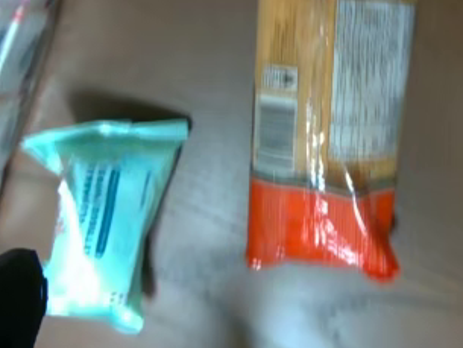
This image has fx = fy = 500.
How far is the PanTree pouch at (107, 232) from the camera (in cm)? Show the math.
Real span ≈ 11.5 cm
Edges: (105, 122), (109, 321)
Span in the image = sqrt((109 - 105)^2 + (321 - 122)^2) = 199 px
Depth = focal length * real span / span in the image = 500 * 11.5 / 199 = 28.9 cm
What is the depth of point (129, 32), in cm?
28.9
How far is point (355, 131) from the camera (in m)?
0.25
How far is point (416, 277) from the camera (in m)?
0.30
